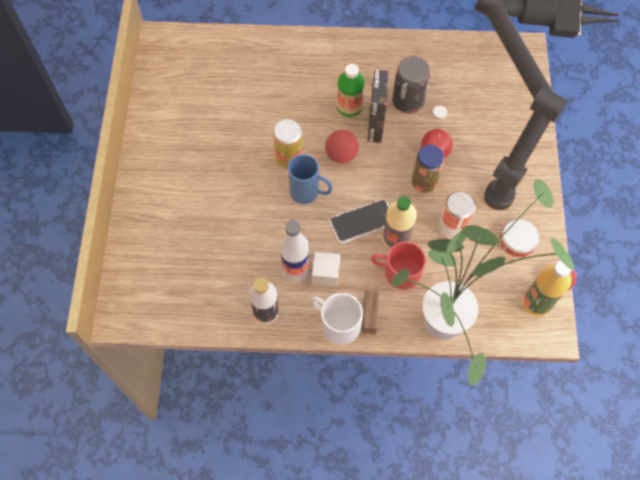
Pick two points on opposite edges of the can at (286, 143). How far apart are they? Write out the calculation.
Actual size ~ 6.2 cm
Edge pixels: (274, 143), (301, 143)
Size in the image = 301 - 274 = 27 px
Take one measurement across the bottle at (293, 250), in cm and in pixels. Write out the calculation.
Actual size ~ 5.5 cm
Edge pixels: (281, 251), (307, 250)
Size in the image = sqrt((307 - 281)**2 + (251 - 250)**2) = 26 px
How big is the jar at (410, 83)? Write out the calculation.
Actual size ~ 14.0 cm
Edge pixels: (406, 112), (415, 56)
Size in the image = sqrt((415 - 406)**2 + (112 - 56)**2) = 57 px
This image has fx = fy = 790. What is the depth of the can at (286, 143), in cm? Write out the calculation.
Depth = focal length * actual size / size in the image = 790 * 6.2 / 27 = 181.4 cm
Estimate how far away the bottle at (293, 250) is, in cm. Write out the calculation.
Depth = focal length * actual size / size in the image = 790 * 5.5 / 26 = 167.1 cm
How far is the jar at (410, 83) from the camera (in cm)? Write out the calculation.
Depth = focal length * actual size / size in the image = 790 * 14.0 / 57 = 194.0 cm
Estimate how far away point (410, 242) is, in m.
1.741
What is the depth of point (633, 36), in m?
3.040
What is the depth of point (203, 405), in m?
2.446
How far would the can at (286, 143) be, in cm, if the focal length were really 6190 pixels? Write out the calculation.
Depth = focal length * actual size / size in the image = 6190 * 6.2 / 27 = 1421.4 cm
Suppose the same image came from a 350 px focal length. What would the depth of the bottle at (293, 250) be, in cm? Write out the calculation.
Depth = focal length * actual size / size in the image = 350 * 5.5 / 26 = 74.0 cm
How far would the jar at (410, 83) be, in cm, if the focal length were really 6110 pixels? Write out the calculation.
Depth = focal length * actual size / size in the image = 6110 * 14.0 / 57 = 1500.7 cm
